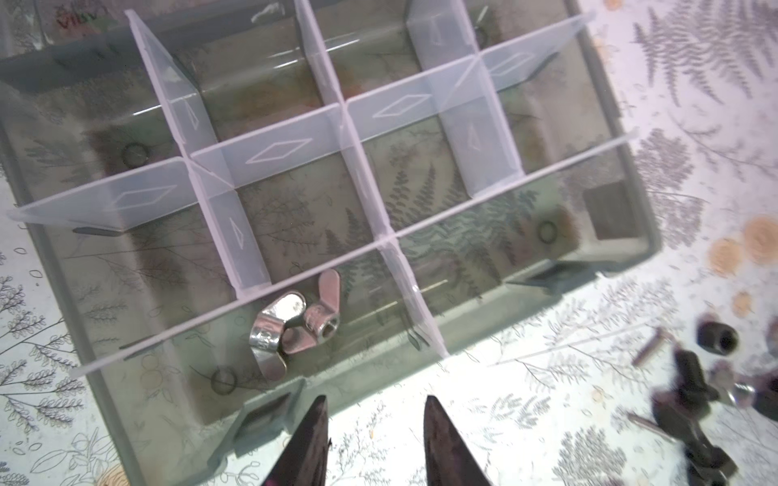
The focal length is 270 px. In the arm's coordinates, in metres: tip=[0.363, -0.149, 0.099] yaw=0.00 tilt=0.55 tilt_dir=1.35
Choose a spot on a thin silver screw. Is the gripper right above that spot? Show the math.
Thin silver screw: at (663, 336)
Where the gripper would land: (364, 342)
Error right in the image ≈ 0.223 m
Error up in the image ≈ -0.003 m
Image right, in the arm's axes = (cos(yaw), sin(yaw)) = (cos(0.00), sin(0.00)) = (1.000, 0.000)
Image up, in the arm's axes = (-sin(yaw), cos(yaw)) = (0.000, 1.000)
Move = error right × image right + error up × image up = 0.223 × (1.000, 0.000) + (-0.003) × (0.000, 1.000) = (0.223, -0.003) m
New position = tip + move = (0.363, -0.149) + (0.223, -0.003) = (0.586, -0.152) m
Length of the move = √(0.223² + (-0.003)²) = 0.223 m
Lined up (within 0.02 m)? 0.223 ≥ 0.02, so no
